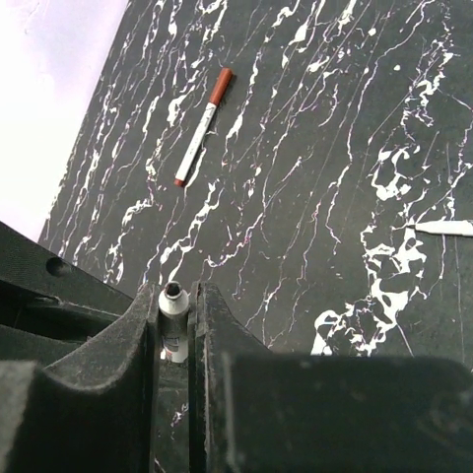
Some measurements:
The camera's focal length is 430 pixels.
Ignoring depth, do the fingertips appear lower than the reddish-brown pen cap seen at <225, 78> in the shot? yes
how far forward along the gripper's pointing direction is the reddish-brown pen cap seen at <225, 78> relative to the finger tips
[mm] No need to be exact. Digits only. 359
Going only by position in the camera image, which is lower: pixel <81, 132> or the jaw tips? the jaw tips
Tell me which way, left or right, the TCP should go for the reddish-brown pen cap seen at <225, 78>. right
